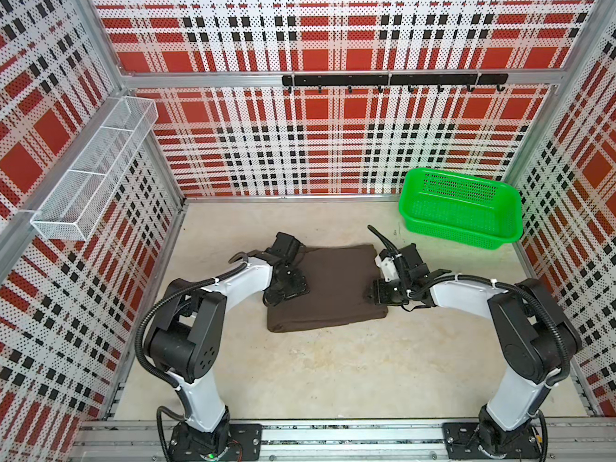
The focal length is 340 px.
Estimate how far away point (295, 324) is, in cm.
89.2
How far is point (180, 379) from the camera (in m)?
0.525
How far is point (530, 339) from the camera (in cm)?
48.9
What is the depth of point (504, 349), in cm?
52.7
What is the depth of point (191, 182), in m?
1.244
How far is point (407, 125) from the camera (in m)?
1.080
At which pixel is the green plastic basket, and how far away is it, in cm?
(476, 210), 119.5 cm
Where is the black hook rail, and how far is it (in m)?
(350, 80), 0.907 m
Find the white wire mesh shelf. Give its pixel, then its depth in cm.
(73, 209), 70.2 cm
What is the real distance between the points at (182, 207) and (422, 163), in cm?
89.0
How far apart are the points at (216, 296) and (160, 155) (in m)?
0.802
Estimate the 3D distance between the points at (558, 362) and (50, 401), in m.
0.936
